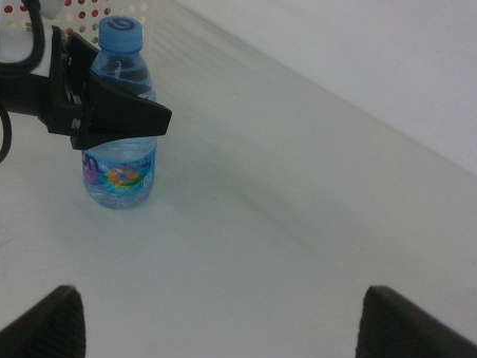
- the blue cap at (120, 30) lateral side vs the fingertips: Left
- forward fingertip travel left to the blue cap at (120, 30): 10.1 inches
